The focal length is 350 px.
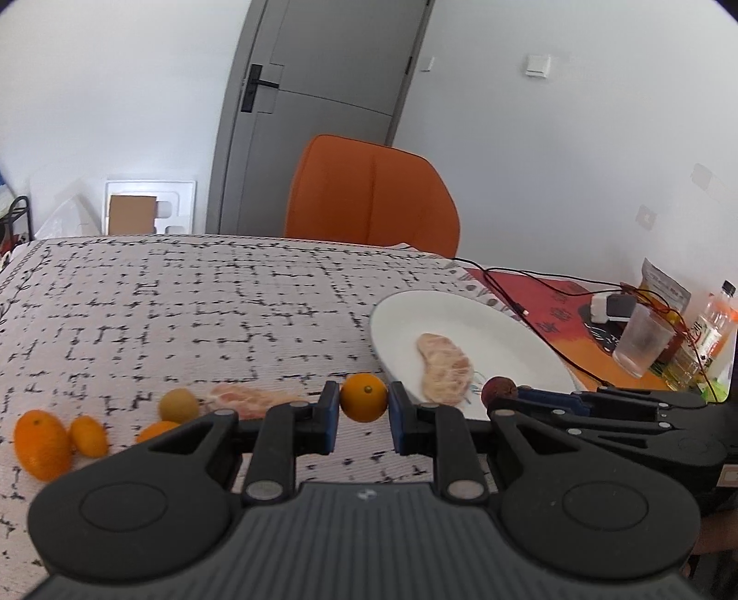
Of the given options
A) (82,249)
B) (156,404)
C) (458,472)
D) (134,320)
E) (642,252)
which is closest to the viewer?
(458,472)

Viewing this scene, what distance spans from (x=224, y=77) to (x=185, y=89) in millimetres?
181

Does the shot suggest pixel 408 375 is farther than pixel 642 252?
No

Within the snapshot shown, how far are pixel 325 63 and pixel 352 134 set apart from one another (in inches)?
15.59

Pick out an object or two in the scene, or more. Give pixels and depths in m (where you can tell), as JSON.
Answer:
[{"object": "plastic cup", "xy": [643, 339], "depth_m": 0.403}, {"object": "black cable", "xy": [519, 309]}, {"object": "small orange fruit", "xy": [364, 403], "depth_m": 0.140}, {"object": "yellowish fruit", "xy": [179, 405], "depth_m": 0.177}, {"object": "white plate", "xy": [401, 318], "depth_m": 0.325}, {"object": "bottle", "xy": [708, 330]}]

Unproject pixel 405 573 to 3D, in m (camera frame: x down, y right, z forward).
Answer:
(0.039, 0.006, 0.040)

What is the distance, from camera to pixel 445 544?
0.045m

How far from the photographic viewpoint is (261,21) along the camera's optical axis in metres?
1.059

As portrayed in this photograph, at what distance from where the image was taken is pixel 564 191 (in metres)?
0.846

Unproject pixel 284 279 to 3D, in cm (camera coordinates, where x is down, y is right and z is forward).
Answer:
(-3.2, -9.2, 37.6)

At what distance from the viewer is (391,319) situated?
31.2 cm

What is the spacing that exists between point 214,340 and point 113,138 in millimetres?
1526

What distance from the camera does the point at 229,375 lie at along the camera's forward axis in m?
0.235

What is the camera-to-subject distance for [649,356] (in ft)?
1.312

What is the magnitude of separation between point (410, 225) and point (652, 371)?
665 mm

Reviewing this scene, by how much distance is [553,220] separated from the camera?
2.947 feet

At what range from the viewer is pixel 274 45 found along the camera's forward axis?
1153 millimetres

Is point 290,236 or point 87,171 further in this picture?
point 87,171
